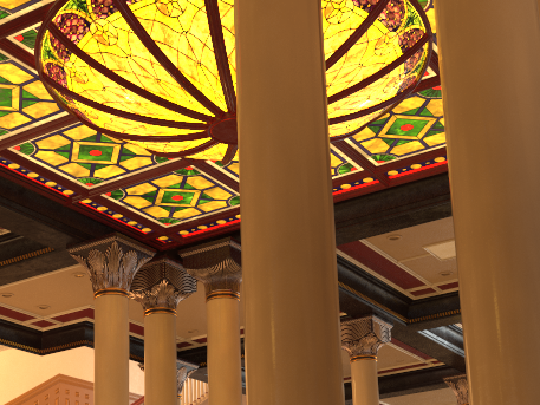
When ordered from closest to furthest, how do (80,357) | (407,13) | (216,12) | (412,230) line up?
(216,12) → (407,13) → (412,230) → (80,357)

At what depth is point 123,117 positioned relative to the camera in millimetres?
7907

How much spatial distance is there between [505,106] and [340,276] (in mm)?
9193

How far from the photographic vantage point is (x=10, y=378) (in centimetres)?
2046

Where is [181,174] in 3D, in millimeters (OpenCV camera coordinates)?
(-847, -254, 9969)

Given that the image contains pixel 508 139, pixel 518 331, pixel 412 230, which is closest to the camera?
pixel 518 331

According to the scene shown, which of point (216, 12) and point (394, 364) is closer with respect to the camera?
point (216, 12)

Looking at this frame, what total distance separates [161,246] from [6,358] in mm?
10184

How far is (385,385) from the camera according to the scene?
18.0 metres

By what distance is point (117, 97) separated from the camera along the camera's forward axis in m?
7.74

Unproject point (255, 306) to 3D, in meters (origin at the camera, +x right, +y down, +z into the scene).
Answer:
(-0.04, 0.37, 3.62)

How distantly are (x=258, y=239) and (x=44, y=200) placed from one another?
6.83 meters

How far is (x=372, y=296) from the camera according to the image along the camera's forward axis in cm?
1320

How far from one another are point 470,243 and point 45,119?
6.19 metres

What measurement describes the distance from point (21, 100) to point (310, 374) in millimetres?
5708

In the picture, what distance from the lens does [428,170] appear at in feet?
33.2

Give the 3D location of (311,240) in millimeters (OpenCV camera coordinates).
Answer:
(149, 137, 3676)

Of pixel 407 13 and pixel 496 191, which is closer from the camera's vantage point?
pixel 496 191

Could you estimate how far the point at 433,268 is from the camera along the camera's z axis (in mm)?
12888

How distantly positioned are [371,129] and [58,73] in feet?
9.48

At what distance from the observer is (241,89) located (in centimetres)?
400

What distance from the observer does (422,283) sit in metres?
13.4
